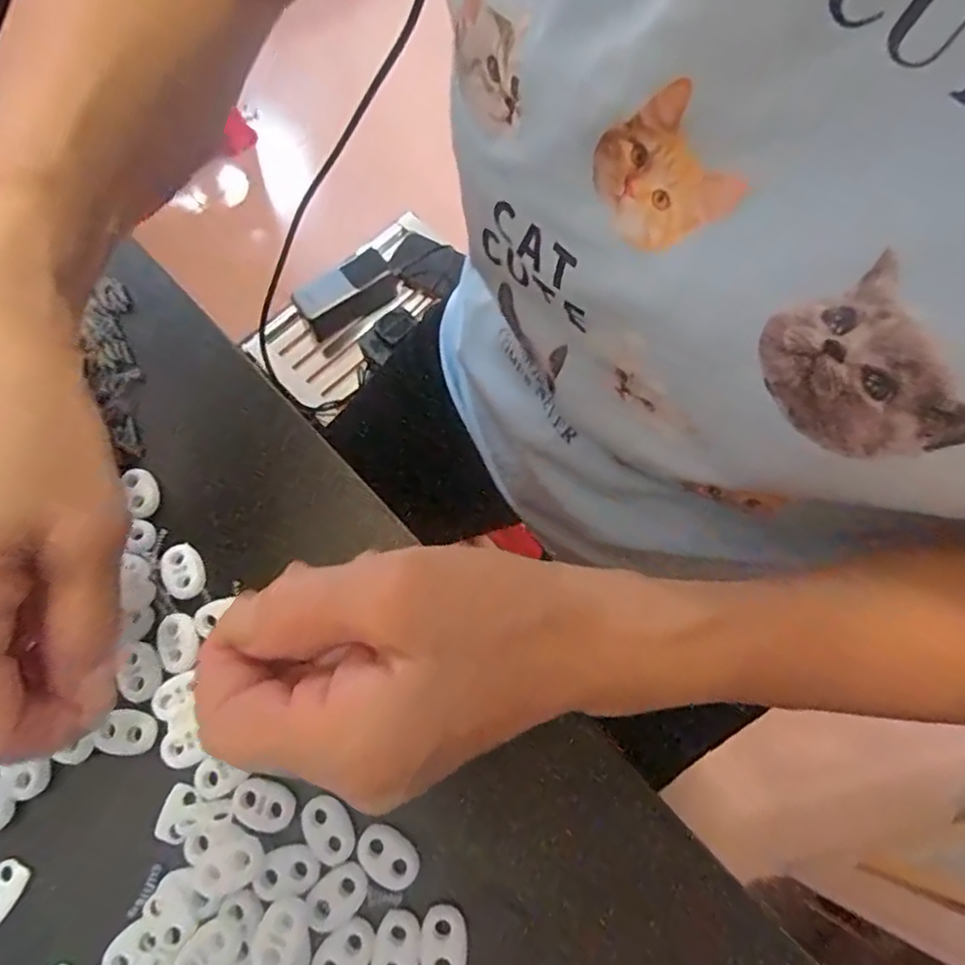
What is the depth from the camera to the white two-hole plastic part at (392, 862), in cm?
20.4
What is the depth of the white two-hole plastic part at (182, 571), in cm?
24.2
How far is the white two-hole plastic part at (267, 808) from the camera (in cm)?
21.2
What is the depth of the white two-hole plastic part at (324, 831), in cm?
20.8
